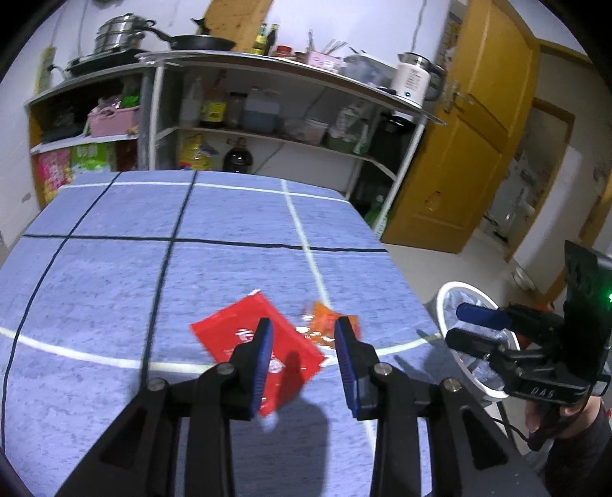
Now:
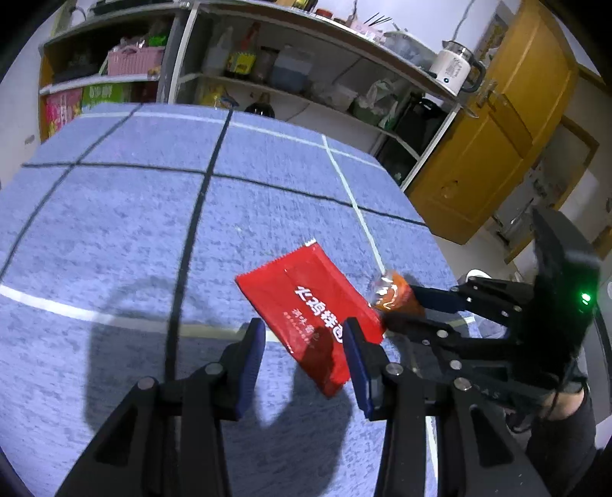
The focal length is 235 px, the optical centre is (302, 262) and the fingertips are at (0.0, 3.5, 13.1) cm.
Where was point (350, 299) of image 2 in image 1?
[289, 335]
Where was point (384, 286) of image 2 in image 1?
[305, 324]
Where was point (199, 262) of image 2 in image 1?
[164, 316]
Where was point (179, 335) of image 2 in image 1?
[148, 369]
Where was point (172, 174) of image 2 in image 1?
[144, 243]
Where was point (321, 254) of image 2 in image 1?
[263, 301]
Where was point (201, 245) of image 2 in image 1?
[164, 302]
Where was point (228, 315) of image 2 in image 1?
[184, 355]
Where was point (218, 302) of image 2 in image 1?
[176, 345]
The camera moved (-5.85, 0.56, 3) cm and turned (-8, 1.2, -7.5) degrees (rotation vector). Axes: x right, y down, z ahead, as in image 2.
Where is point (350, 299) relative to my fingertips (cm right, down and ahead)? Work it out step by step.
In image 1: (289, 335)
Lens distortion: small
Corrected for the turn = (289, 335) rotated by (8, -1.2, 7.5) degrees = (278, 298)
Parallax in x = 278 - 350 = -72 px
Pixels from centre = 278 - 302 = -24 px
Depth = (focal length * move right - pixels from centre * move ahead) / parallax = (235 * (-5.85) - (-24) * 3) / (-72) = (-1374.75 - (-72)) / (-72) = -1302.75 / (-72) = 18.1 cm
Right of the camera = (x - centre x) * depth / focal length = (350 - 302) * 18.1 / 235 = 3.7 cm
Down from the camera = (y - centre y) * depth / focal length = (299 - 262) * 18.1 / 235 = 2.8 cm
From the fingertips = (right, down, depth) - fingertips = (3.7, 2.8, 18.1) - (0.0, 3.5, 13.1) = (3.7, -0.7, 5.0) cm
Between the fingers? no
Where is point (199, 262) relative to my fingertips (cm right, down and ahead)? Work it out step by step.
In image 1: (164, 316)
Lens distortion: too large to triangulate
Depth by eye ≈ 14.4 cm
Right of the camera ≈ -6.7 cm
Down from the camera ≈ 0.0 cm
From the fingertips = (right, down, depth) - fingertips = (-6.7, 0.0, 14.4) - (0.0, 3.5, 13.1) = (-6.7, -3.5, 1.3) cm
Between the fingers? no
